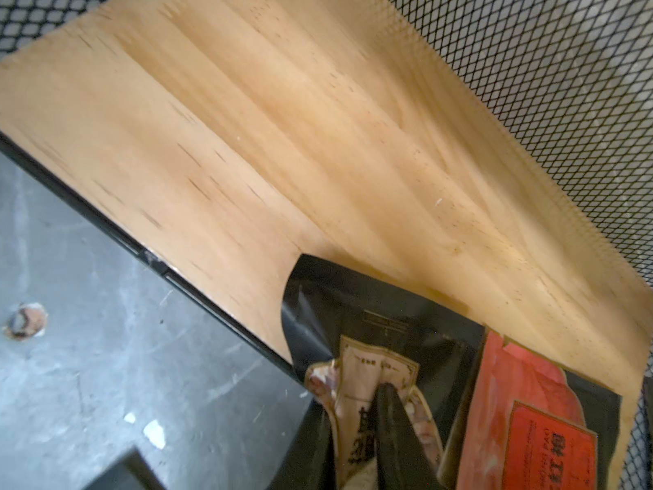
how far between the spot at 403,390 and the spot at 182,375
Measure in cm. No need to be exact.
Approximately 8 cm
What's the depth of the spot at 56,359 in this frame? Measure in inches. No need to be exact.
Approximately 4 in
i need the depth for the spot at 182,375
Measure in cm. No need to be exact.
Approximately 10 cm
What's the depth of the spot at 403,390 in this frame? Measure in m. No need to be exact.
Approximately 0.09 m
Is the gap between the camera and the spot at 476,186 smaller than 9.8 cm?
No
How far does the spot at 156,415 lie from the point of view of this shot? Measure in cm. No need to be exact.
Approximately 10 cm
